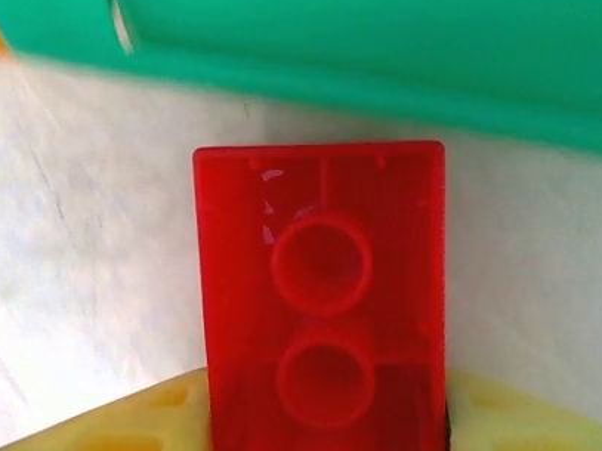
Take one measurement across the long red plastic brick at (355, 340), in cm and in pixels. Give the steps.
Actual size ≈ 3.0 cm
Opposite edges: (207, 345), (442, 338)
Size in pixels = √((442 − 207)² + (345 − 338)²) = 235 px
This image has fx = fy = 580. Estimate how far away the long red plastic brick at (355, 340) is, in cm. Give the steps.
Distance from the camera = focal length × actual size / size in pixels = 580 × 3.0 / 235 = 7.4 cm
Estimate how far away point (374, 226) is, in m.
0.070
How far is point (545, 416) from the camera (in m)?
0.073
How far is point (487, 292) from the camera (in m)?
0.095
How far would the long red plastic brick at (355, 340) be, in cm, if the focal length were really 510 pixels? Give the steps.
Distance from the camera = focal length × actual size / size in pixels = 510 × 3.0 / 235 = 6.5 cm
